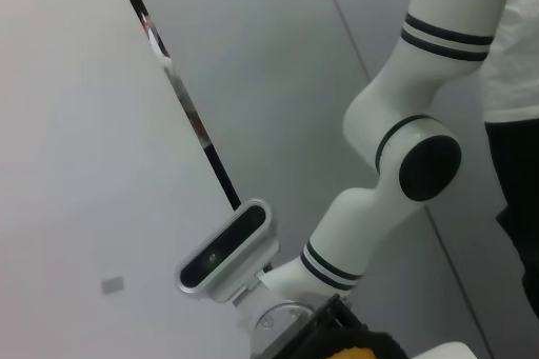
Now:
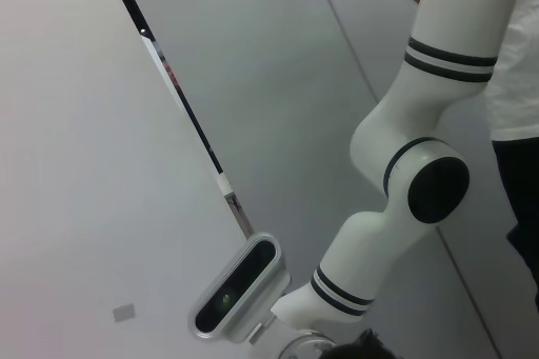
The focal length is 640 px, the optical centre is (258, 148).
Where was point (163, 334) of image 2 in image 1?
[152, 308]
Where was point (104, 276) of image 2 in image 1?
[93, 249]
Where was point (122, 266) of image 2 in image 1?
[111, 240]
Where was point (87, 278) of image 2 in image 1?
[76, 251]
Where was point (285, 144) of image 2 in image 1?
[278, 122]
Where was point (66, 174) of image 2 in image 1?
[56, 146]
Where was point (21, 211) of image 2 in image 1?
[10, 182]
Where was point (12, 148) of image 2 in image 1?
[0, 119]
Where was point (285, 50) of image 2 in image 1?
[280, 26]
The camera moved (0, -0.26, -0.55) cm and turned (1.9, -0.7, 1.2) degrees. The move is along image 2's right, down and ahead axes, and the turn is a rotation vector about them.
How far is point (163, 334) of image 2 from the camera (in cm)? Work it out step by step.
Same point in image 1: (152, 308)
Lens distortion: small
Without the rotation = (152, 308) rotated by (-1.9, 0.7, -1.2) degrees = (163, 333)
Parallax in y = 333 - 334 = -1 px, too small to triangulate
Depth by eye ≈ 87.0 cm
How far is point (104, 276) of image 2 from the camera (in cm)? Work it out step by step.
Same point in image 1: (93, 249)
Lens distortion: small
Without the rotation = (93, 249) rotated by (-1.9, 0.7, -1.2) degrees = (103, 274)
Parallax in y = 274 - 276 = -2 px, too small to triangulate
Depth by eye ≈ 85.4 cm
